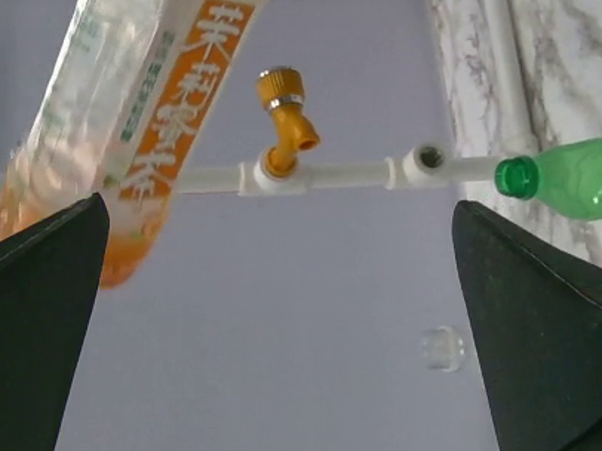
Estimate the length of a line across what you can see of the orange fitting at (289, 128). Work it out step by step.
Real size ≈ 9.3 cm
Edges: (283, 66), (294, 168)
Size in pixels = √((294 - 283)² + (168 - 66)²) = 103 px
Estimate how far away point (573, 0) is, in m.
0.58
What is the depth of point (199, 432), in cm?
66.5
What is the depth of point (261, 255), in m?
0.75
